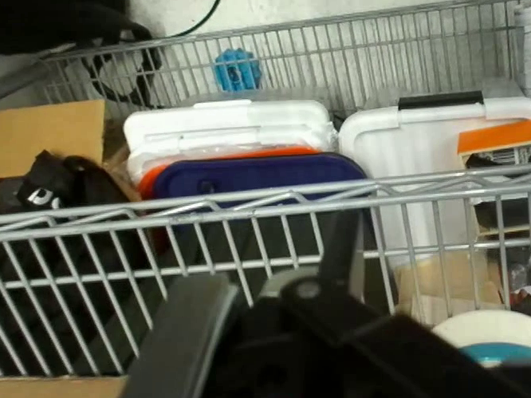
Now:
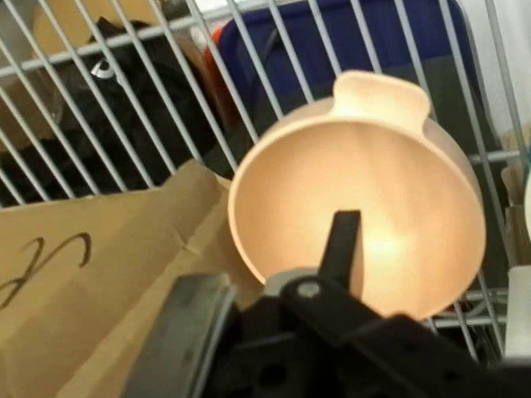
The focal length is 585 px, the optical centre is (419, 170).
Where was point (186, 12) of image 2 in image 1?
[124, 147]
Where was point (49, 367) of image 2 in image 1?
out of view
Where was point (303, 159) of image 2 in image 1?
hidden
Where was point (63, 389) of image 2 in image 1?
out of view
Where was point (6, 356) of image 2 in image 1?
out of view
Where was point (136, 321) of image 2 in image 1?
out of view
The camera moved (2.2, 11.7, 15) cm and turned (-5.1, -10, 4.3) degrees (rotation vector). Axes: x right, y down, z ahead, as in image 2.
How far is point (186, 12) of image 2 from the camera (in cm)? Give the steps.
Same point in image 1: (124, 147)
Lens distortion: small
Corrected for the turn = (124, 147) rotated by (5.1, 10, -4.3) degrees = (239, 115)
Disparity in y = 115 - 12 = 103 px
Pixels from centre = 115 - 170 = -55 px
Depth = (focal length × move down - pixels from centre × move ahead) / disparity = (585 × 11.7 - (-55) × 15) / 103 = (6844.5 - (-825)) / 103 = 7669.5 / 103 = 74.5 cm
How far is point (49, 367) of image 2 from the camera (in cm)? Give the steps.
Same point in image 1: out of view, so can't triangulate
Depth by eye ≈ 22.3 cm
